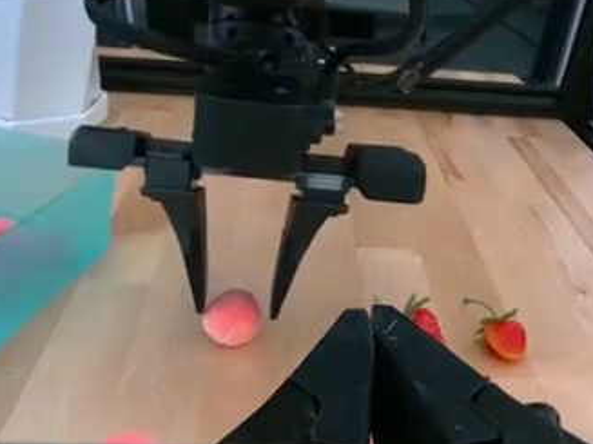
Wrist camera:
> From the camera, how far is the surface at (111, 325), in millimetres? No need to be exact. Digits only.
358
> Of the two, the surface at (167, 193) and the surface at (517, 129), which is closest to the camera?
surface at (167, 193)
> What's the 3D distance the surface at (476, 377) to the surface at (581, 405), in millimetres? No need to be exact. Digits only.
295
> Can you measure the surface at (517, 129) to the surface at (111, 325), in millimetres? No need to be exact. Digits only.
527
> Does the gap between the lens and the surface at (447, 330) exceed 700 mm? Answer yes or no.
No
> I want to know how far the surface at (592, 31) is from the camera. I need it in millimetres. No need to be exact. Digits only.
669
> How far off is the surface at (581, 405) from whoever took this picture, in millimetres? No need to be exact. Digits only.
322
